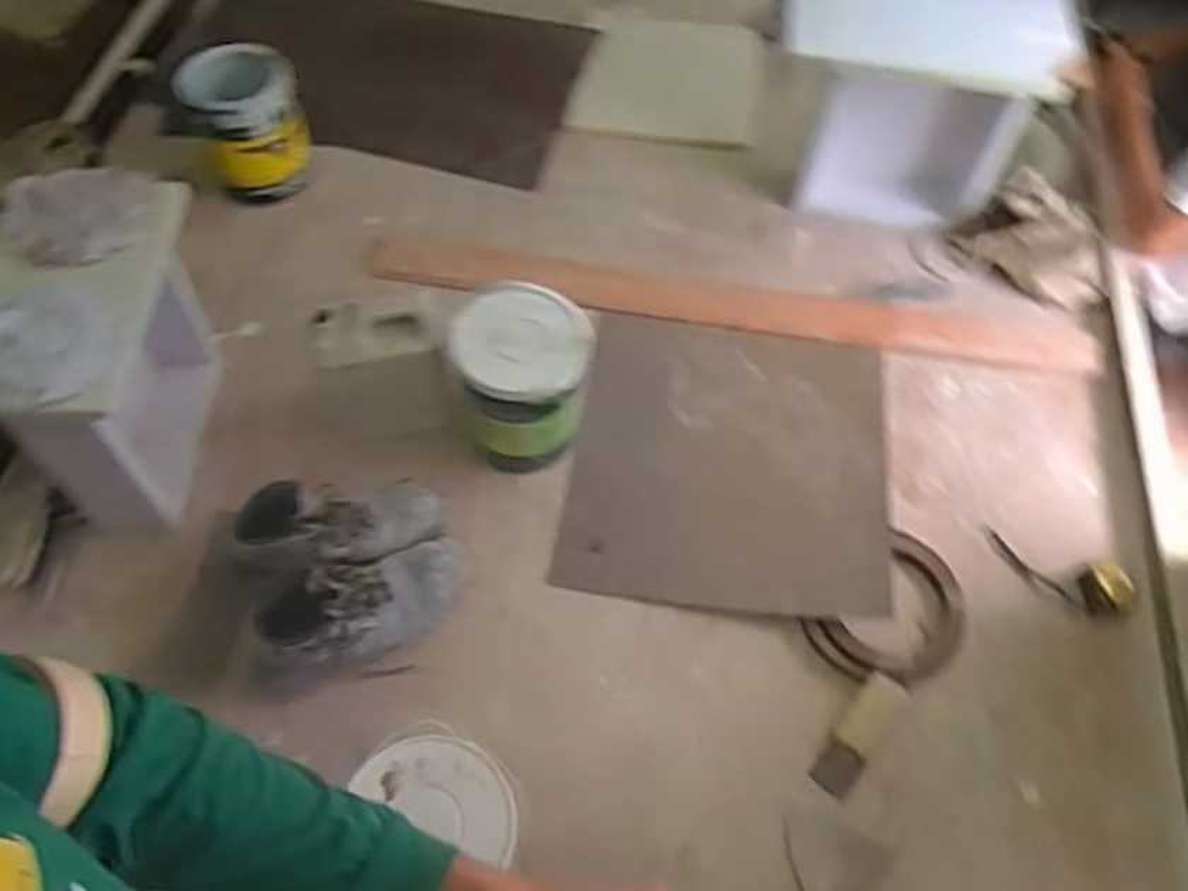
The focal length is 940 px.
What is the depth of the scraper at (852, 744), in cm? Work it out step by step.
Endpoints: (895, 681), (822, 789)
Physical size: about 16.5 cm
Apparent size = sqrt((895 - 822)^2 + (789 - 681)^2) = 130 px
Depth = focal length * physical size / apparent size = 940 * 16.5 / 130 = 119.3 cm
